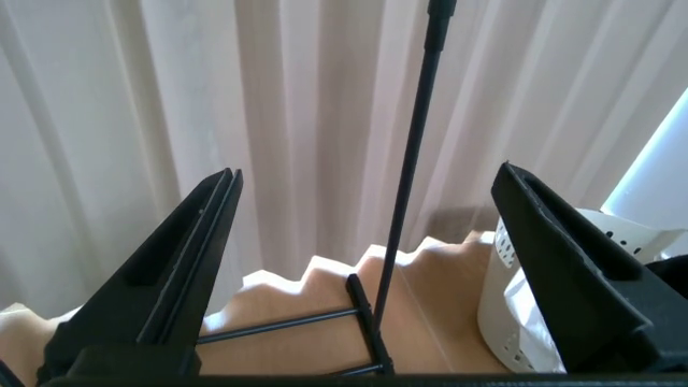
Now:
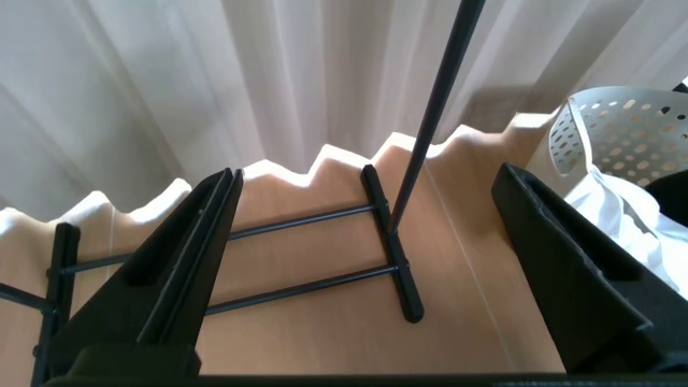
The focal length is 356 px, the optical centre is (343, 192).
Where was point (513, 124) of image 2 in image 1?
[469, 239]
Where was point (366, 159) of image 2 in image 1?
[349, 267]
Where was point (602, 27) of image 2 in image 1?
[520, 164]
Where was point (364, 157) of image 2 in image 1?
[349, 265]
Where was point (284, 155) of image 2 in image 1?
[280, 262]
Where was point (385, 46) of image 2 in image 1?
[362, 174]
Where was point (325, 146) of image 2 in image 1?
[314, 257]
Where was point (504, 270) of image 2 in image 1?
[480, 366]
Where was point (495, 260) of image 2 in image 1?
[470, 357]
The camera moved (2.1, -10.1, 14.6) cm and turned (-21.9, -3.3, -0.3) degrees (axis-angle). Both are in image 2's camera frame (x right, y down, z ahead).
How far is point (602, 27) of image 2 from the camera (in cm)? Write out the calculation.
Same point in image 1: (520, 164)
Lens distortion: small
With the camera's turn undone = (520, 164) rotated by (21.9, 3.3, 0.3) degrees = (569, 13)
Shift in x = 569 - 602 = -33 px
Pixels from centre = 569 - 343 = 226 px
Depth = (focal length * move right - pixels from centre * move ahead) / shift = (356 * 2.1 - 226 * 14.6) / (-33) = (747.6 - 3299.6) / (-33) = -2552 / (-33) = 77.3 cm
